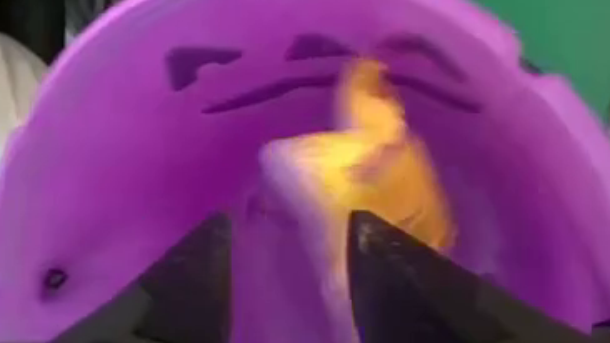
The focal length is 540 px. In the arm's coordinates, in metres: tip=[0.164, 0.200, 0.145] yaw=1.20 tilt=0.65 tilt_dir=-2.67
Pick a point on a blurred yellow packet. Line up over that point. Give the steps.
Blurred yellow packet: pixel (380, 164)
Going straight down, the gripper lands at: (338, 227)
Gap right in the image ≈ 0.009 m
Gap up in the image ≈ 0.015 m
Image right, in the arm's axes = (cos(yaw), sin(yaw)) = (cos(1.20), sin(1.20)) = (0.362, 0.932)
Image up, in the arm's axes = (-sin(yaw), cos(yaw)) = (-0.932, 0.362)
Move = gap right × image right + gap up × image up = 0.009 × (0.362, 0.932) + 0.015 × (-0.932, 0.362) = (-0.011, 0.014) m
Goal = tip + move = (0.164, 0.200) + (-0.011, 0.014) = (0.153, 0.214) m
Distance to move = √((-0.011)² + 0.014²) = 0.018 m
Lined up to begin with (within 0.02 m)? 0.018 < 0.02, so yes
